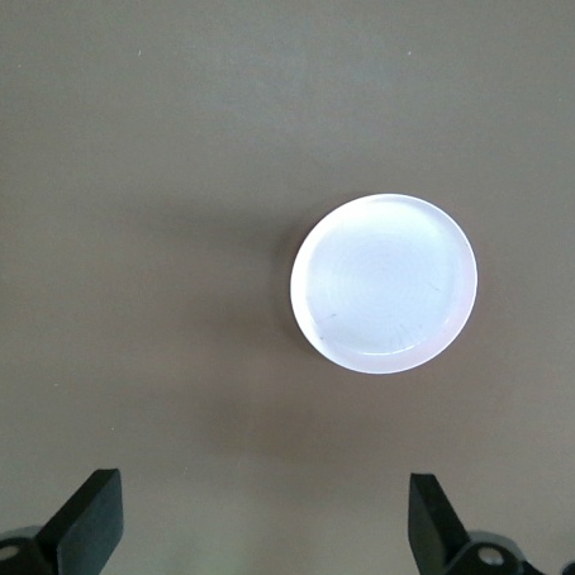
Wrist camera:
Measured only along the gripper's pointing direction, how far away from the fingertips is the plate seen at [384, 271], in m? 0.337 m
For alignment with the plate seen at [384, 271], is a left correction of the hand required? No
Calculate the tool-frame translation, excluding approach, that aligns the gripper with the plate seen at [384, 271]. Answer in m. Right by 0.096 m and up by 0.056 m
